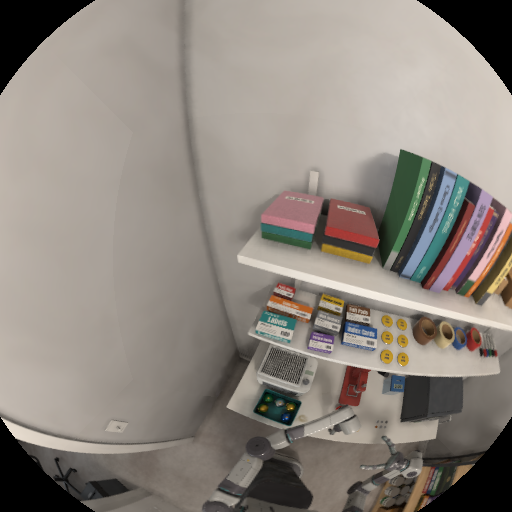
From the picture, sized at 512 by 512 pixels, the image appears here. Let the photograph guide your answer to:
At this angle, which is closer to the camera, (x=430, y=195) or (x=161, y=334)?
(x=430, y=195)

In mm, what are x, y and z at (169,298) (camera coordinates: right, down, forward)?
(-325, 160, 619)

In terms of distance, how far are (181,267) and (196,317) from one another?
30.7 centimetres

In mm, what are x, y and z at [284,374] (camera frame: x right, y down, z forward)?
(143, 594, 773)

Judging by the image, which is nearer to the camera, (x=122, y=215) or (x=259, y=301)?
(x=122, y=215)

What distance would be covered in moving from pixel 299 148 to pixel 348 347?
625 mm

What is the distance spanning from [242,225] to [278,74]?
505 millimetres

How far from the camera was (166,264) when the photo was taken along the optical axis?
57.3 cm

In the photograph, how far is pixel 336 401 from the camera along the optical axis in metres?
0.751

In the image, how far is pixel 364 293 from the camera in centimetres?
28.1

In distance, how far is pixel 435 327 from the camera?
0.434 m

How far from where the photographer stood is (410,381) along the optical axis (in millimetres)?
666

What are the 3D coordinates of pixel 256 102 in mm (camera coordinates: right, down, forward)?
(1, -405, 361)

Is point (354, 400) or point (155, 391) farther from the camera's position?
point (354, 400)

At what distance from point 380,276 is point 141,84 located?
726 mm

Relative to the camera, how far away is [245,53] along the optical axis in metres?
0.264

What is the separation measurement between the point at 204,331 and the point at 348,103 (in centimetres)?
112.2

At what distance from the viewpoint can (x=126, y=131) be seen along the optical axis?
0.960 feet

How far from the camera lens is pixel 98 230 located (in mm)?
317

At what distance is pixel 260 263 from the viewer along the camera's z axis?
0.344 m

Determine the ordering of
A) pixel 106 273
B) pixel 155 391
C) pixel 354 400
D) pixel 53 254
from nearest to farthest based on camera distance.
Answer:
pixel 53 254, pixel 106 273, pixel 155 391, pixel 354 400

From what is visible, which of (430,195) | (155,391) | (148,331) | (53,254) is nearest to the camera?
(430,195)

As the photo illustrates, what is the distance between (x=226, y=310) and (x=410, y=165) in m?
1.150
